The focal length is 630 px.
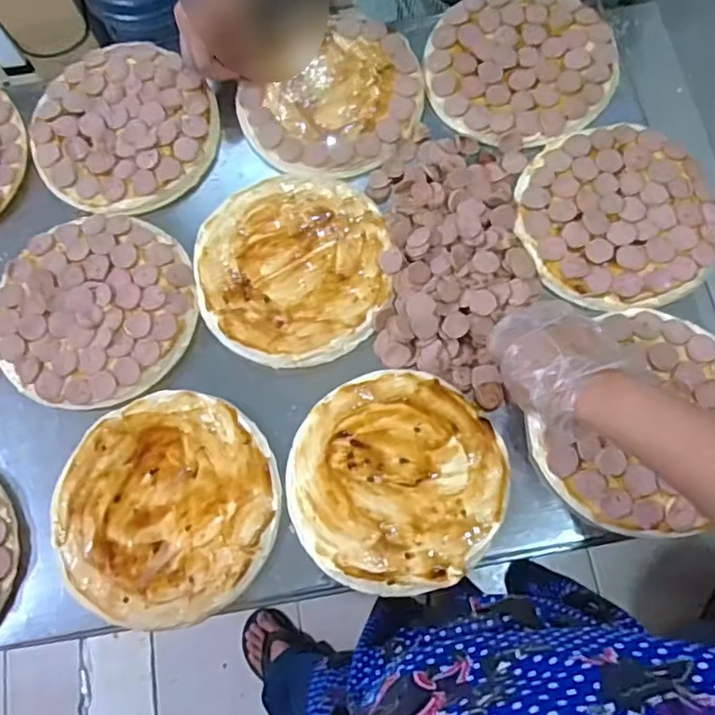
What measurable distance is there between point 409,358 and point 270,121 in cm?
31.0

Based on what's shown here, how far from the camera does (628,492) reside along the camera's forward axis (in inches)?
21.06

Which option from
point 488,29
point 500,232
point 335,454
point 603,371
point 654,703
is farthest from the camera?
point 488,29

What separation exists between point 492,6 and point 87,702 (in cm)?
142.4

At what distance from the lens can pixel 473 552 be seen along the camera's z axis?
0.543m

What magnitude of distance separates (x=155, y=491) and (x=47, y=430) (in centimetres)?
13.0

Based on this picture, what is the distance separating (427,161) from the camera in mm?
667

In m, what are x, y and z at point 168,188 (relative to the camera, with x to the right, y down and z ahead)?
(-0.203, -0.181, 0.672)

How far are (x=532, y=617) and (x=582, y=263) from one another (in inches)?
13.13

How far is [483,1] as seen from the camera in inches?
27.74

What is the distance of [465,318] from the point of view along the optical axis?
0.606 m

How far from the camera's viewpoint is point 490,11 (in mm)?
702

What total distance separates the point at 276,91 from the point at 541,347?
42.3cm

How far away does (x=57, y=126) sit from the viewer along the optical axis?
2.251 feet

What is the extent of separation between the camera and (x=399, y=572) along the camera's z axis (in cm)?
54.1

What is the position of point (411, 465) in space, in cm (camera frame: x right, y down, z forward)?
(4.9, 9.8, 56.8)

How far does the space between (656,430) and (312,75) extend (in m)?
0.521

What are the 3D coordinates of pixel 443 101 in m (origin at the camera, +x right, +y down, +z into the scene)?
(0.094, -0.281, 0.686)

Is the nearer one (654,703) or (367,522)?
(654,703)

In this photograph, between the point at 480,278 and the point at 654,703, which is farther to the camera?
the point at 480,278

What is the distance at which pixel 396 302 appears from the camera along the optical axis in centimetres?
61.3

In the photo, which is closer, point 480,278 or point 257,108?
point 480,278

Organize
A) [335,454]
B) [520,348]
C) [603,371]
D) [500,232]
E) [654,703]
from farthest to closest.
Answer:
[500,232] > [335,454] > [520,348] > [603,371] > [654,703]
